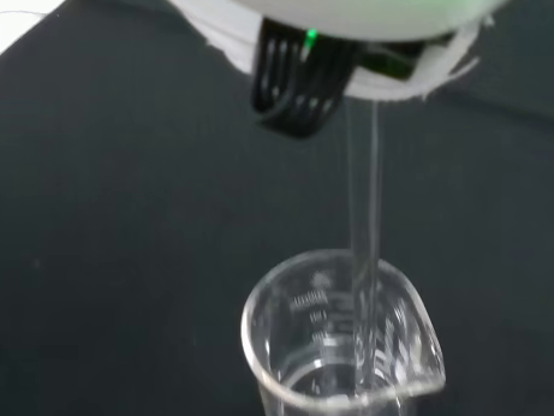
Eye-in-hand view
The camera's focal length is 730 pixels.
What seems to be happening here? A clear stirring rod or stream of liquid appears to be going into a beaker.
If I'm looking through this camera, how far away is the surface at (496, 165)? Along the camera's viewing axis, the surface at (496, 165) is 435 mm out.
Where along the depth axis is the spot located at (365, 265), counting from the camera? The spot located at (365, 265) appears at a camera distance of 285 mm.
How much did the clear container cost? Can't tell from the photo.
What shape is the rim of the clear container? It is round with a pointed pouring spout on one side.
